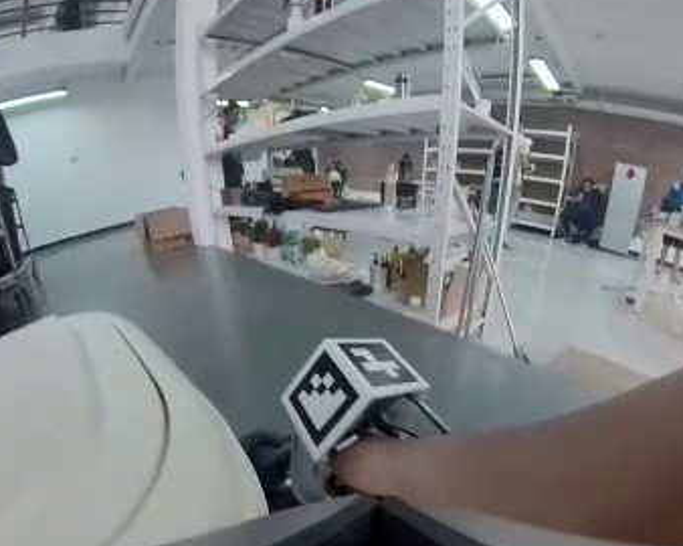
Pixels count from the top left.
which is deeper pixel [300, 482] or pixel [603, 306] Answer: Pixel [603, 306].
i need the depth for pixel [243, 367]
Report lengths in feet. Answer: Approximately 2.7 ft.
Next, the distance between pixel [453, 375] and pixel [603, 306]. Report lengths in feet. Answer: Approximately 7.9 ft.
